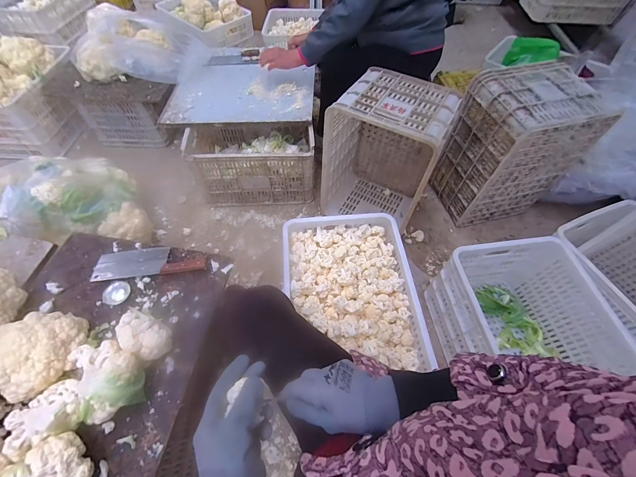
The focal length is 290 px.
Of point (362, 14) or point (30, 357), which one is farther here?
point (362, 14)

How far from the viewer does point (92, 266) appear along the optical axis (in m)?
0.81

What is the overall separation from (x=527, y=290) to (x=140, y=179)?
1.66 metres

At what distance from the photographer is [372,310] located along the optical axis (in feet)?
2.63

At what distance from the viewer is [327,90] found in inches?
50.32

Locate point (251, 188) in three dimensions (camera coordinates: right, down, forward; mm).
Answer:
(-291, -217, 1243)

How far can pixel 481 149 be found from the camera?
3.417ft

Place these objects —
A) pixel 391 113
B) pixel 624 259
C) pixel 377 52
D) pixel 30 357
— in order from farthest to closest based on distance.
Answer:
pixel 377 52 → pixel 624 259 → pixel 391 113 → pixel 30 357

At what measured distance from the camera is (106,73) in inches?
51.23

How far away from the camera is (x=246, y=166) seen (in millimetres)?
1142

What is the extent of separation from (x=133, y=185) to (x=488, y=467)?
1.37 metres

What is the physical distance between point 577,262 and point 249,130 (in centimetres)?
135.4

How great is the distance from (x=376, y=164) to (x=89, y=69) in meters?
1.38

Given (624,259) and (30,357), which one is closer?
(30,357)

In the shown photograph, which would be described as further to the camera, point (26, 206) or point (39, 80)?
point (39, 80)

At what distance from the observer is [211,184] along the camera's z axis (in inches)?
47.71

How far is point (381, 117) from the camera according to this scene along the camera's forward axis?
835mm

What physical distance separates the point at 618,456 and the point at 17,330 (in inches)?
35.61

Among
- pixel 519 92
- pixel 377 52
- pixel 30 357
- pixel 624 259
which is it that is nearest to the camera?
pixel 30 357

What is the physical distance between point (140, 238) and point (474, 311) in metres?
1.18

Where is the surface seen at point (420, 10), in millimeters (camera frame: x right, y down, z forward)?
(411, -919, 1149)

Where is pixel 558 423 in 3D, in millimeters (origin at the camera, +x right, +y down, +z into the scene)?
(169, 130, 200)

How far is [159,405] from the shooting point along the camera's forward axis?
24.46 inches
